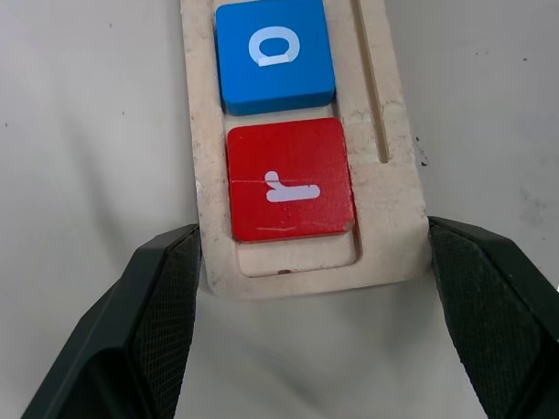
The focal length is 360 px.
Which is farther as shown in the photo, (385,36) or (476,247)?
(385,36)

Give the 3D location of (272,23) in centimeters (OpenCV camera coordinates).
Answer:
(-0.2, -5.4, 10.5)

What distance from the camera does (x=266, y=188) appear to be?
0.10 m

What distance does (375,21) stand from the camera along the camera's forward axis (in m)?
0.10

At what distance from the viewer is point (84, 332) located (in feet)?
0.20

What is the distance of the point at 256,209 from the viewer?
9.4cm

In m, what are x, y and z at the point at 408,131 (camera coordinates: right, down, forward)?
(0.036, -0.022, 0.100)

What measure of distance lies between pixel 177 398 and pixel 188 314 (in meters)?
0.02

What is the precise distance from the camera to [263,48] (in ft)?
0.33

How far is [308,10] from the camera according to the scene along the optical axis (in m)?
0.10

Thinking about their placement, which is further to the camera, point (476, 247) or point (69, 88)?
point (69, 88)

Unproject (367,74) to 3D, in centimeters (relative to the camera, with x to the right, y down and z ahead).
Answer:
(2.5, -3.9, 10.3)

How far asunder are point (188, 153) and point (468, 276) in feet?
0.28

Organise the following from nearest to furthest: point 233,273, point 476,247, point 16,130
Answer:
point 476,247, point 233,273, point 16,130

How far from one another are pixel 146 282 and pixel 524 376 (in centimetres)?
6.9

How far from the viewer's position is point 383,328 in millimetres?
99

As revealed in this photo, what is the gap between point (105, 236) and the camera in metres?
0.11

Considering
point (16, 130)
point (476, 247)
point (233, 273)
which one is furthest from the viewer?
point (16, 130)

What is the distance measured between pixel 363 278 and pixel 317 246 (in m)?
0.01

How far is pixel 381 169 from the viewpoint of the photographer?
0.10m

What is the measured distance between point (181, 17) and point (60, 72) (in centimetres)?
4.5

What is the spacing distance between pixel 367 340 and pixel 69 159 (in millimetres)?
105
